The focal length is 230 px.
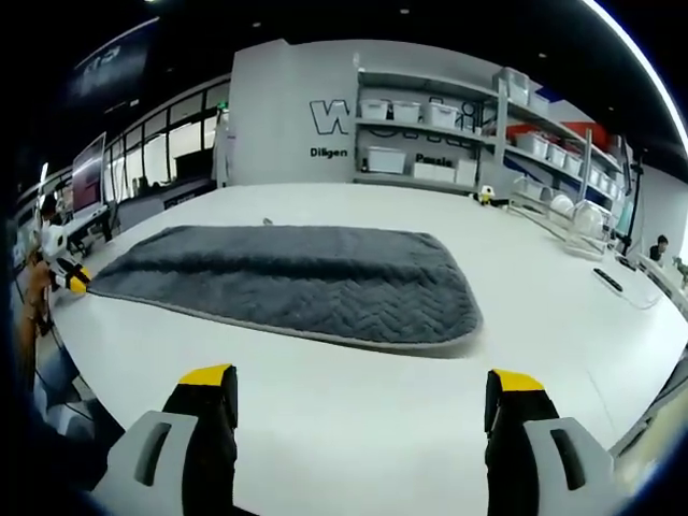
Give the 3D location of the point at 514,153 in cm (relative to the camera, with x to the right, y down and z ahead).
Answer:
(208.1, -152.5, 219.8)

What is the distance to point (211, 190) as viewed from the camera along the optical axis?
232.3 centimetres

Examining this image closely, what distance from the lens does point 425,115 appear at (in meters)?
1.843

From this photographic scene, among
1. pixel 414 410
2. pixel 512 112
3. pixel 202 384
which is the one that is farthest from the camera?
pixel 512 112

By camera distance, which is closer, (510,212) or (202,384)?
(202,384)

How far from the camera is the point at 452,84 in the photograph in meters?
1.575

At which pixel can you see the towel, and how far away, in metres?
[290,280], 0.283 metres

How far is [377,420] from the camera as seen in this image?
137mm

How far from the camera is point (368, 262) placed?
1.041 ft

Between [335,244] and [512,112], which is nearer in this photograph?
[335,244]

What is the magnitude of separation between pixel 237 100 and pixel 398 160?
2.212 metres

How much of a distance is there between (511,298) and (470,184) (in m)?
2.359

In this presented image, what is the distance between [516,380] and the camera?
77 mm

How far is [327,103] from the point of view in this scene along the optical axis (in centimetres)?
221.4

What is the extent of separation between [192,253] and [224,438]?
36.4 centimetres

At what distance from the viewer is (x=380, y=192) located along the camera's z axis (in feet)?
3.007

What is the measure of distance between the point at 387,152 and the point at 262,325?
233.4cm

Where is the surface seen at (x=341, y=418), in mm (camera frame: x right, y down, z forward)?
(-11, 108, 138)
